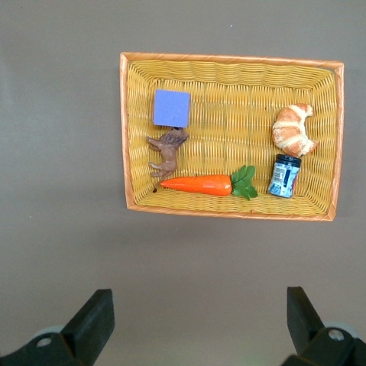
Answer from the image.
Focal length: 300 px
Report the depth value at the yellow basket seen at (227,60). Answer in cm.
The yellow basket seen at (227,60) sits about 50.9 centimetres away.
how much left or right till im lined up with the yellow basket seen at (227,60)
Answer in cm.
That's 2.5 centimetres to the right.
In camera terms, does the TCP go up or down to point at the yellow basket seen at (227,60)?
Up in the wrist-cam view.
